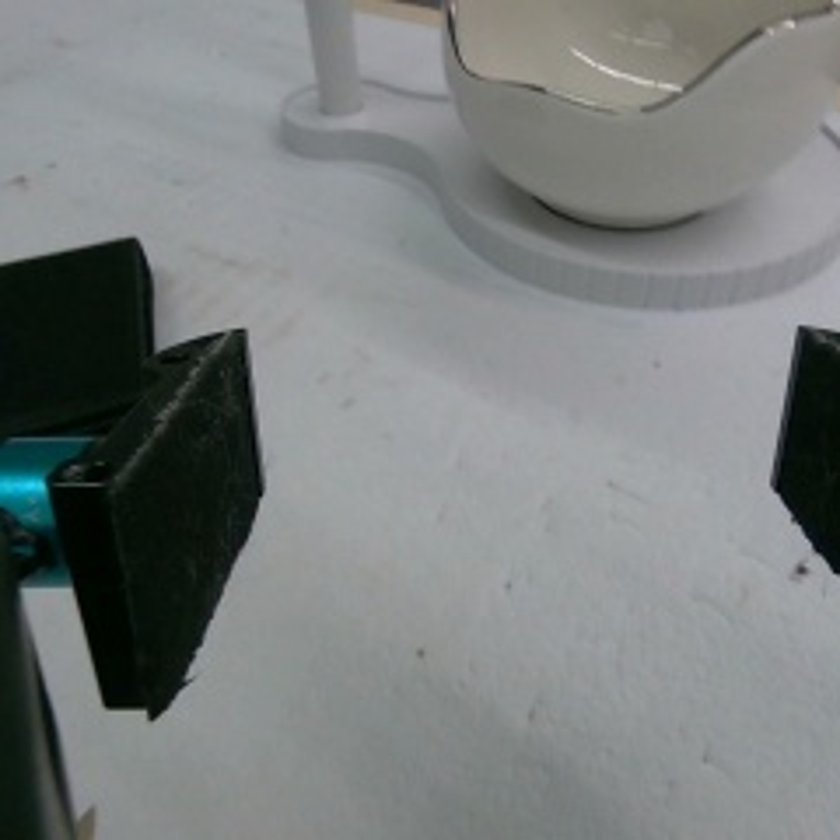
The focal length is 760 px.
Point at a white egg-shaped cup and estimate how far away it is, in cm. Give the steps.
Pixel: (614, 138)
Edge pixels: (460, 113), (824, 113)
Size in the image = 824 − 460 = 364 px
Actual size ≈ 11.5 cm
Distance from the camera = focal length × actual size ÷ size in the image = 760 × 11.5 ÷ 364 = 24.0 cm
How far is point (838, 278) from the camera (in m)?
0.274
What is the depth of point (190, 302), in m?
0.276
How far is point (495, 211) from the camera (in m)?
0.286
